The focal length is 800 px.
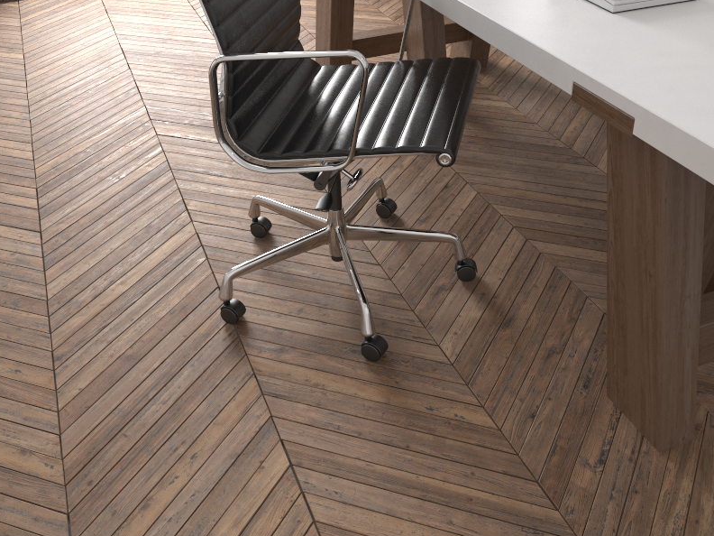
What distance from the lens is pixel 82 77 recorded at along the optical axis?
136 inches

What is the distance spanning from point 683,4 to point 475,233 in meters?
0.88

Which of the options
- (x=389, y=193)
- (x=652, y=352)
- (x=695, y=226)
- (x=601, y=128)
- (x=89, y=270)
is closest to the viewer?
(x=695, y=226)

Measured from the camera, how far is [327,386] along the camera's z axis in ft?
6.16

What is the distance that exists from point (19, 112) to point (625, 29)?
2.48 meters

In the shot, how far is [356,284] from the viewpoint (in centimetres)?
194

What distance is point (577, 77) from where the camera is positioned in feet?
4.83

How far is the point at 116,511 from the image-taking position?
1.62 meters

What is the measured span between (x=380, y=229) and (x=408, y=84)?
402mm

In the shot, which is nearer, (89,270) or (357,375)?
(357,375)

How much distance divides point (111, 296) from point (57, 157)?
36.1 inches

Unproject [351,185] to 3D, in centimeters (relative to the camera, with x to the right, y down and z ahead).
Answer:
(-1, -19, 178)

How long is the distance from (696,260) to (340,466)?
82cm

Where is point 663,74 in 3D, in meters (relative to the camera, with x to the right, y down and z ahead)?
(0.56, -0.35, 1.43)

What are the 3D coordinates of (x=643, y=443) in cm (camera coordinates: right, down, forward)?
(60, 36, 172)

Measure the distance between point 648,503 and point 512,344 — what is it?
0.50 meters

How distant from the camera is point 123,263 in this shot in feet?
7.55

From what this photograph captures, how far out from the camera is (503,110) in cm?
304

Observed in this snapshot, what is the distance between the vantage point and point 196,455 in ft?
5.67

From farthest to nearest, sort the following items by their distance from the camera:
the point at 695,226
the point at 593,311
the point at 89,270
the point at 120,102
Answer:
the point at 120,102 > the point at 89,270 > the point at 593,311 > the point at 695,226

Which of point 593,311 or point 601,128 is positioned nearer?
point 593,311

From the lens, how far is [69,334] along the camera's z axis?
2056 mm
